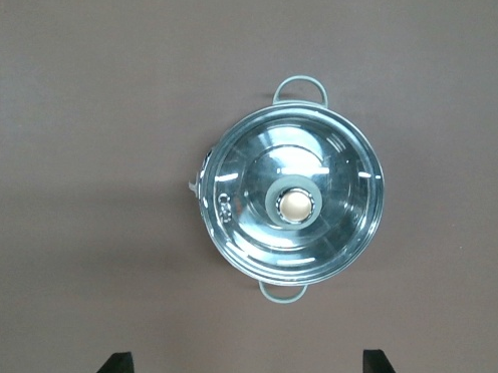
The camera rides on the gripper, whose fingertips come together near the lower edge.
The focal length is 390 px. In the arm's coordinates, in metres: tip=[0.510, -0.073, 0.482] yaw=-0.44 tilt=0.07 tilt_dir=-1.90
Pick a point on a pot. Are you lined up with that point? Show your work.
Pot: pixel (288, 187)
Where the gripper would land: (262, 202)
Offset right in the image ~ 0.033 m
Offset up in the image ~ 0.035 m
Image right, in the arm's axes = (cos(yaw), sin(yaw)) = (cos(-0.44), sin(-0.44)) = (0.905, -0.426)
Image up, in the arm's axes = (-sin(yaw), cos(yaw)) = (0.426, 0.905)
Move = offset right * image right + offset up * image up = 0.033 * (0.905, -0.426) + 0.035 * (0.426, 0.905) = (0.045, 0.018) m
Goal = tip + move = (0.510, -0.073) + (0.045, 0.018) = (0.555, -0.055) m
Distance to move = sqrt(0.045**2 + 0.018**2) = 0.048 m
Lined up (within 0.02 m)? 0.048 >= 0.02, so no
